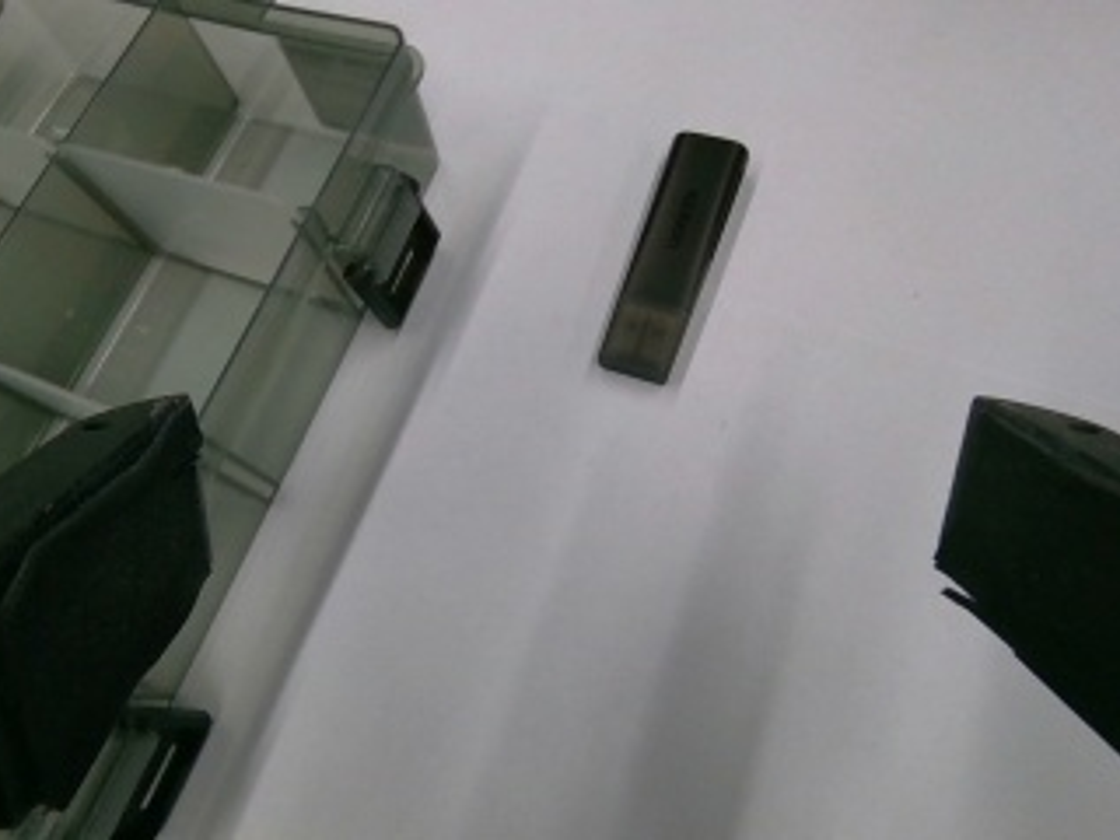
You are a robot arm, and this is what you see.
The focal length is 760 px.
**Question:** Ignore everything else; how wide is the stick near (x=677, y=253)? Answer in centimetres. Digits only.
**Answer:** 1.6

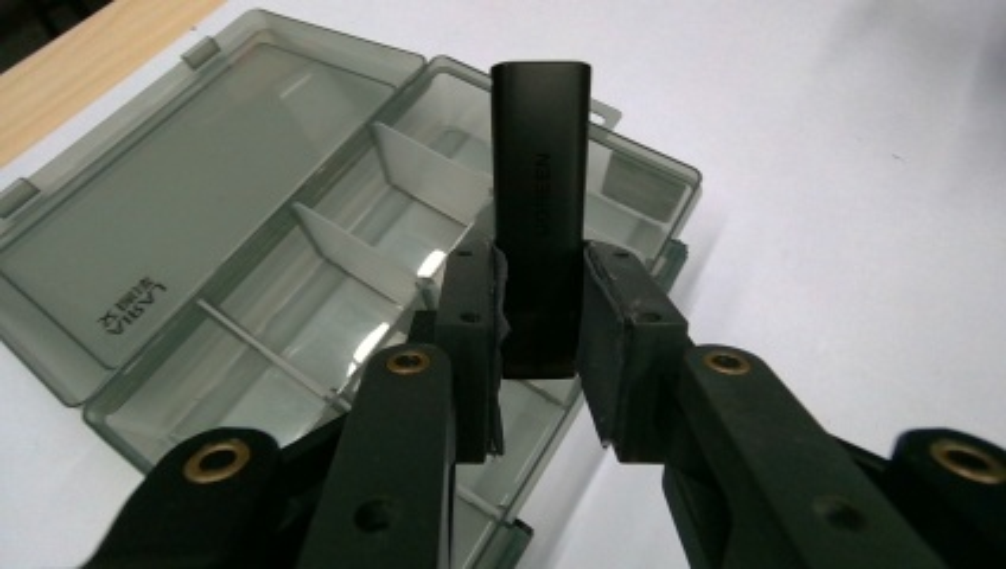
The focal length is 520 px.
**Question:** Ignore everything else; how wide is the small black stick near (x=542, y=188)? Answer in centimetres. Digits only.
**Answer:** 1.7

